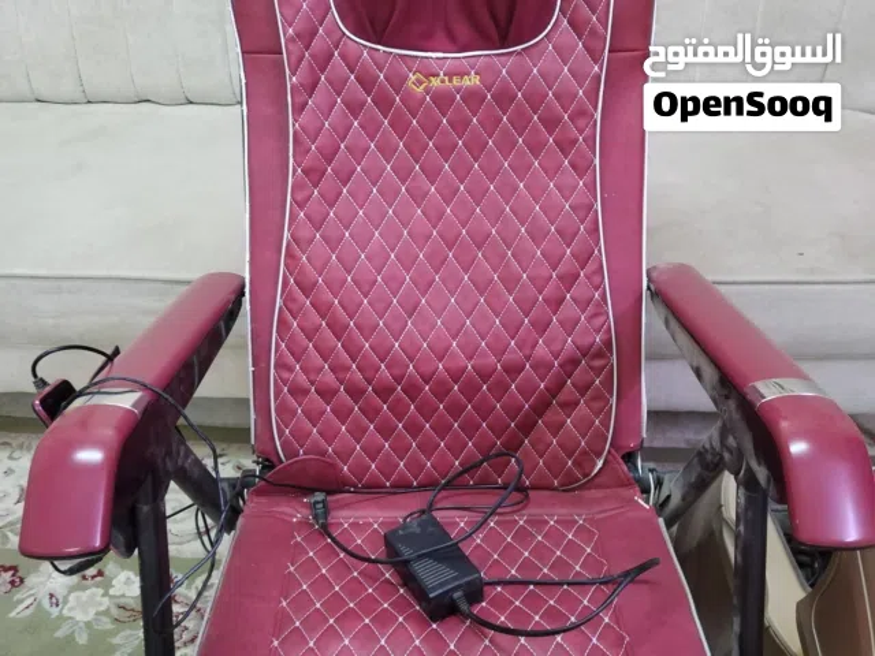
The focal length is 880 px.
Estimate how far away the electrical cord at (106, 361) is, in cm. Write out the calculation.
Endpoints: (30, 368), (120, 354)
Actual size ≈ 8.1 cm
Size in the image = √((120 - 30)² + (368 - 354)²) = 91 px
Depth = focal length · actual size / size in the image = 880 · 8.1 / 91 = 78.3 cm
